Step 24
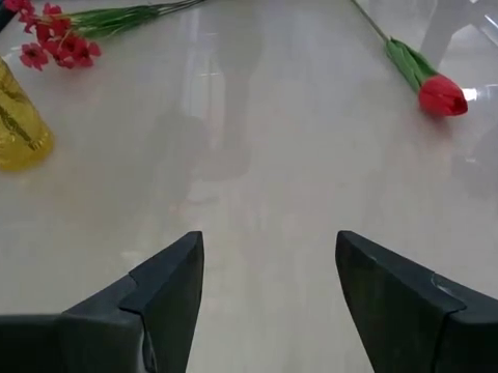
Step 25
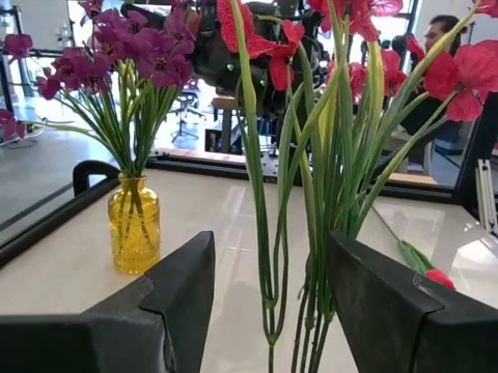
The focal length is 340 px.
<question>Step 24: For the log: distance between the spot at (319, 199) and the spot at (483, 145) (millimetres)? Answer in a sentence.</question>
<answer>The spot at (483, 145) lies at a distance from the spot at (319, 199) of about 167 millimetres.</answer>
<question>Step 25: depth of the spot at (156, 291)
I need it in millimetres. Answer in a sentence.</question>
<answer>From where the picture was taken, the spot at (156, 291) is about 66 millimetres away.</answer>
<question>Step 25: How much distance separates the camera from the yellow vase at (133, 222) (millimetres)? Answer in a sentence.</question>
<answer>The camera is separated from the yellow vase at (133, 222) by 415 millimetres.</answer>
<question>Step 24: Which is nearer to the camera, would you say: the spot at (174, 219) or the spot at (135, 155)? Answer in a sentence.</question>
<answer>Between the spot at (174, 219) and the spot at (135, 155), the one that comes first in depth is the spot at (174, 219).</answer>
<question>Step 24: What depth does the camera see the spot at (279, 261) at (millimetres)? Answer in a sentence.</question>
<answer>From the look of it, the spot at (279, 261) is 247 millimetres from the camera.</answer>
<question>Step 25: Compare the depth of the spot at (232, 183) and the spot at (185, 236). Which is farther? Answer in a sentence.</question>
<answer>Looking at the spot at (232, 183) and the spot at (185, 236), the one further back is the spot at (232, 183).</answer>
